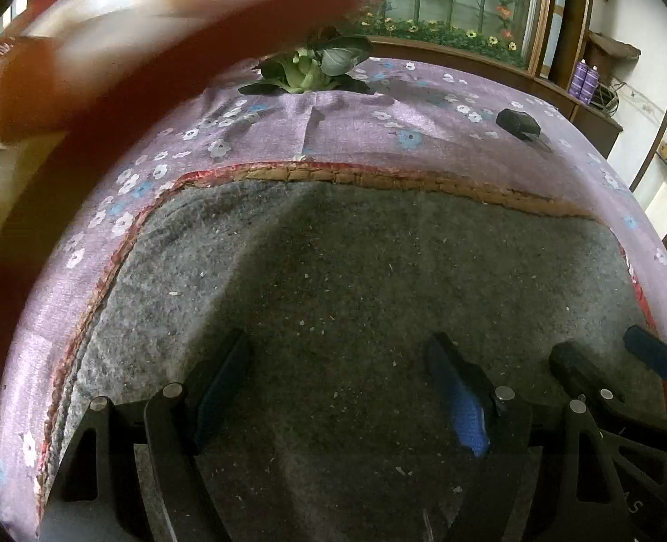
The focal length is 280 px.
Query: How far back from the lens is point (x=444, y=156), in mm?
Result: 210 millimeters
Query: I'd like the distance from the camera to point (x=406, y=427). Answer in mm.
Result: 97 millimeters
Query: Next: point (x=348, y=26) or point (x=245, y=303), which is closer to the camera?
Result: point (x=245, y=303)
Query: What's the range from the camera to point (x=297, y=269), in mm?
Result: 141 millimeters
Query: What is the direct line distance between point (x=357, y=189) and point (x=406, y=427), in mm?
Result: 139 millimeters
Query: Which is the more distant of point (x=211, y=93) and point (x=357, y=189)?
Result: point (x=211, y=93)
